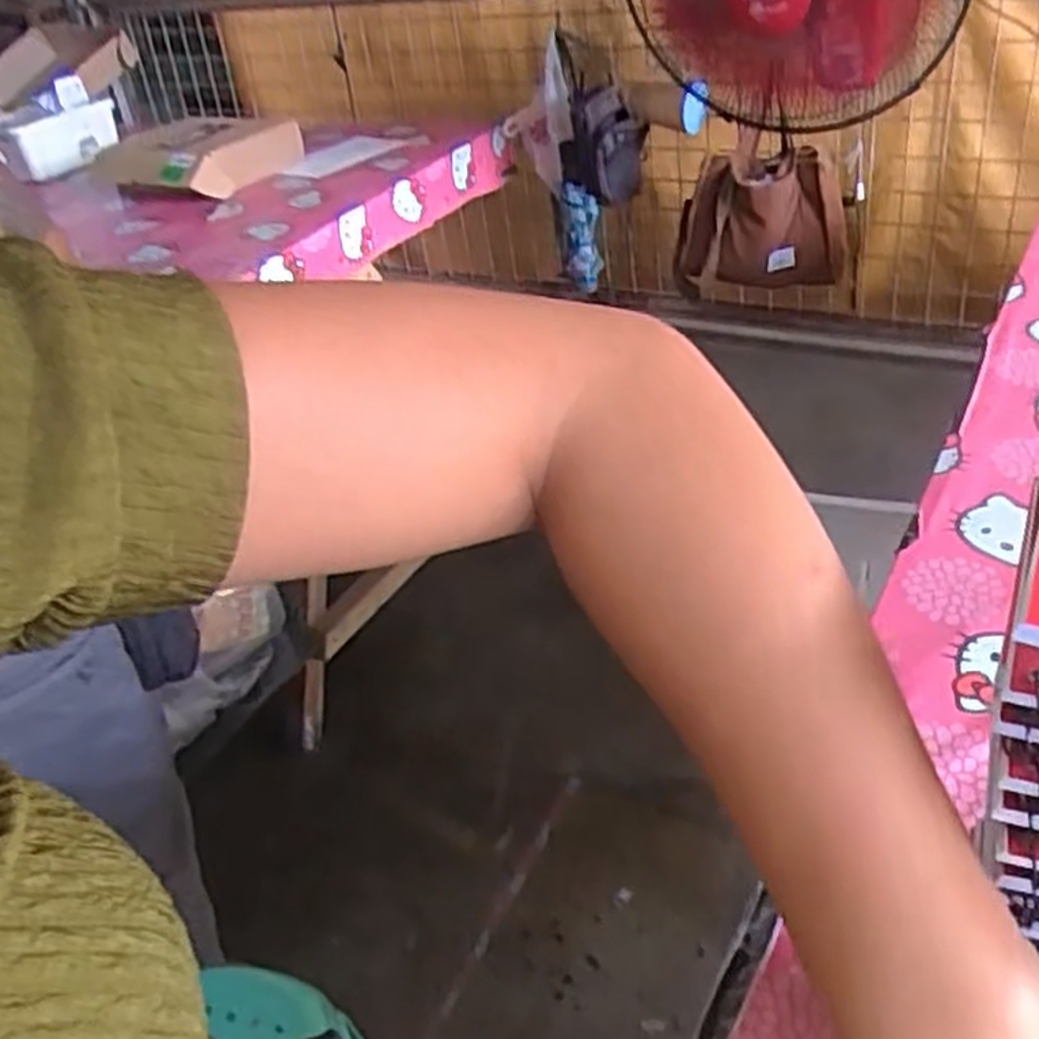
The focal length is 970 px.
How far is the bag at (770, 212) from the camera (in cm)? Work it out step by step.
Edges: (678, 226), (846, 226)
True size ≈ 28.1 cm
Size in pixels = 846 - 678 = 168 px
Distance from the camera = focal length × true size / size in pixels = 970 × 28.1 / 168 = 162.2 cm
